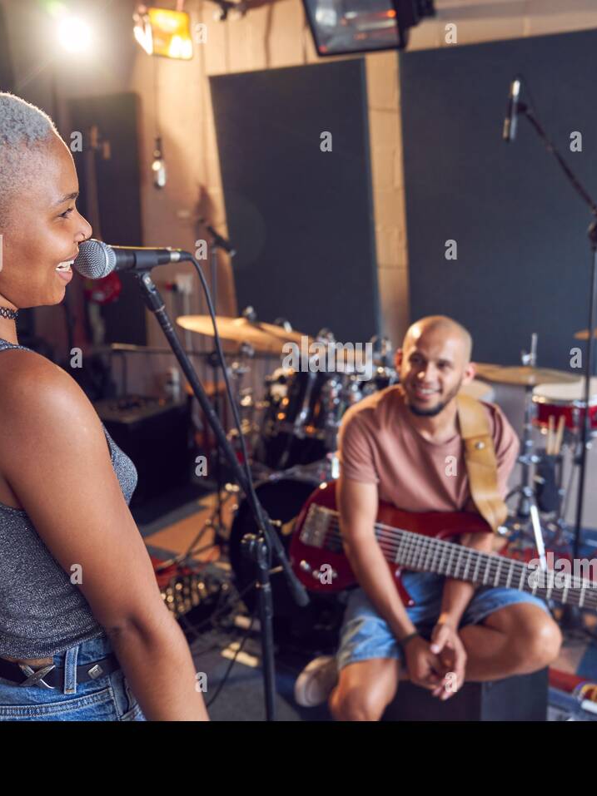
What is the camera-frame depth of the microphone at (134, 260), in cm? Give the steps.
Edges: (79, 246), (193, 260)
Actual size across the line of sight ≈ 18.9 cm
Size in the image = √((193 − 79)² + (260 − 246)²) = 115 px
Focal length ≈ 710 px
Depth = focal length × actual size / size in the image = 710 × 18.9 / 115 = 116.7 cm
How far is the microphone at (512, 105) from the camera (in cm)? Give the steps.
Edges: (516, 77), (508, 141)
Actual size across the line of sight ≈ 26.5 cm
Size in the image = √((516 − 508)² + (141 − 77)²) = 64 px
Depth = focal length × actual size / size in the image = 710 × 26.5 / 64 = 294.0 cm
